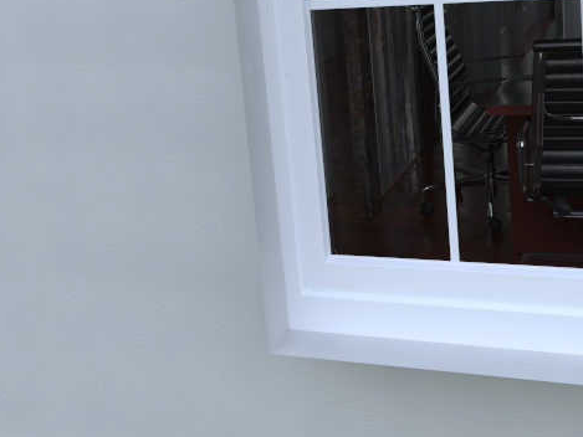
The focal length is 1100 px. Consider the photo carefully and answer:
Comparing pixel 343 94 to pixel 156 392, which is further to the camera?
pixel 343 94

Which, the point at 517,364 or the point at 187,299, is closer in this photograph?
the point at 517,364

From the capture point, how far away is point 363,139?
525 centimetres

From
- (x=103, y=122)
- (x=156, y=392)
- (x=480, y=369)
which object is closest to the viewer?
(x=480, y=369)

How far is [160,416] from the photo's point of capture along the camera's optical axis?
9.46ft

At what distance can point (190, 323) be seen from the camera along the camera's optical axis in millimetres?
2762

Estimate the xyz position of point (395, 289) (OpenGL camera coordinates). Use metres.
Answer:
(0.22, -0.15, -2.41)

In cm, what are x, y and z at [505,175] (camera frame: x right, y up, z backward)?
(99, 21, -530)

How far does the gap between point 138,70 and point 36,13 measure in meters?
0.31

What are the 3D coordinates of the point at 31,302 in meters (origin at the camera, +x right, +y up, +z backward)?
(-0.69, -0.22, -2.92)

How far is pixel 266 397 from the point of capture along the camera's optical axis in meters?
2.75

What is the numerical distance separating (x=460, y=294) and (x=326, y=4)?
66 centimetres

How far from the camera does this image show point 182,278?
8.96ft

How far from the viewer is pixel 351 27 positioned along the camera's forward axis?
16.7ft

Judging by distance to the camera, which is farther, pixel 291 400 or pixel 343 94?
pixel 343 94

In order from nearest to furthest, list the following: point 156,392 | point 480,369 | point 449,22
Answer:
point 480,369 → point 156,392 → point 449,22

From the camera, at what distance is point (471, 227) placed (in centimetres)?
514

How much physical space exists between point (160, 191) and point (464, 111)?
2949mm

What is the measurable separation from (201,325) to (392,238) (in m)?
2.42

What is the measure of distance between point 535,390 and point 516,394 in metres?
0.04

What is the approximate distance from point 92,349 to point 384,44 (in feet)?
10.5

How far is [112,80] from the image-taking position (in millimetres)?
2620

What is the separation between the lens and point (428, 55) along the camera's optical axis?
5.00 metres
